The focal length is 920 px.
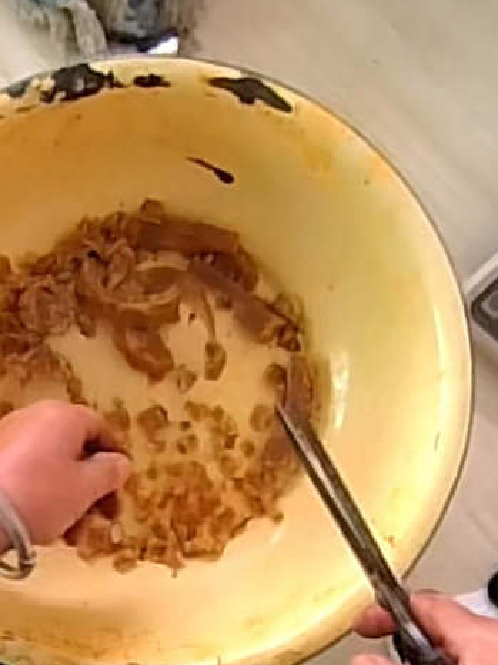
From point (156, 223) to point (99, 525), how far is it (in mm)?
203

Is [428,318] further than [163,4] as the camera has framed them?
No

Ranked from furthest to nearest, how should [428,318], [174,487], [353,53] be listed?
[353,53], [174,487], [428,318]

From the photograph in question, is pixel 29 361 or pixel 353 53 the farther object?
pixel 353 53

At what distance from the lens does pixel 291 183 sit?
581 mm

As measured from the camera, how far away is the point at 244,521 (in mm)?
604

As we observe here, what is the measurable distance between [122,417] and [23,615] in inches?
5.97

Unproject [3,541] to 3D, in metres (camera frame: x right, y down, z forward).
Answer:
(-0.116, 0.099, 0.420)

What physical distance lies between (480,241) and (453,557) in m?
0.220

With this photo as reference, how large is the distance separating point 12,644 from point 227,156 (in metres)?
0.323

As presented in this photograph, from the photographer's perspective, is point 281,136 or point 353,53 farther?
point 353,53

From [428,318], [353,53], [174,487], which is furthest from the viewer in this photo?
[353,53]

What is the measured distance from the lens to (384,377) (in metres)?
0.579

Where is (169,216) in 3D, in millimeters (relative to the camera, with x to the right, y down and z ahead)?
(-54, -78, 623)

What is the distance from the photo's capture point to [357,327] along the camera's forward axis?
0.598 metres

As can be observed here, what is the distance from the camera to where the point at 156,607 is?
0.558m

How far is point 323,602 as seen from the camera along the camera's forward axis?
50.4 cm

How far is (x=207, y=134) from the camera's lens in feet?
1.884

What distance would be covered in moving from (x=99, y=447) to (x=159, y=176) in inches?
7.58

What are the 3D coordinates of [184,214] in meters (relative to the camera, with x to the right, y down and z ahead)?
(-0.044, -0.079, 0.626)

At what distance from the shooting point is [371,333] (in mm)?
588

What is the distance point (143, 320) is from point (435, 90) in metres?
0.271

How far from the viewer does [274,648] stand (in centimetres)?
48.7
